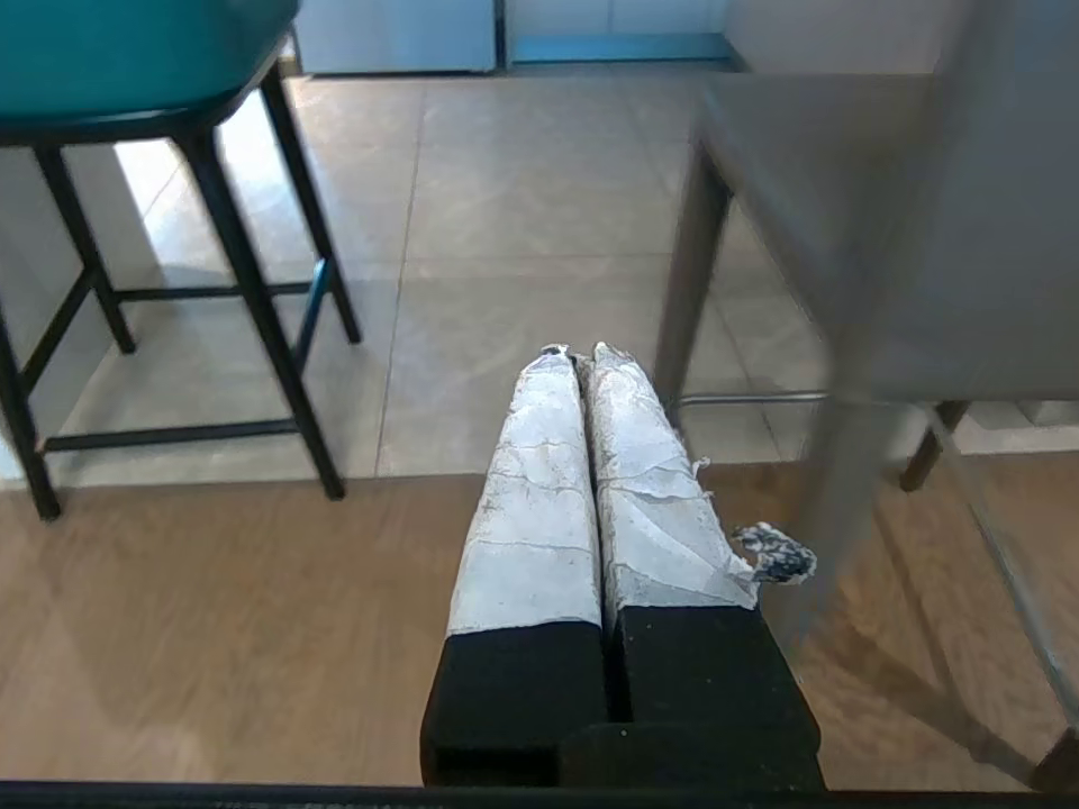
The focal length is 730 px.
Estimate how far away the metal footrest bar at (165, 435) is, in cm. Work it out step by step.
Real size ≈ 32.2 cm
Edge pixels: (42, 444), (296, 426)
Size in the image = √((296 - 42)² + (444 - 426)²) = 255 px
Distance from the camera = focal length × real size / size in the image = 730 × 32.2 / 255 = 92.2 cm
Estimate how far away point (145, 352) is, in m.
1.252
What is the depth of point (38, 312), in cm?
109.7
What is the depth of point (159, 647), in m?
0.854
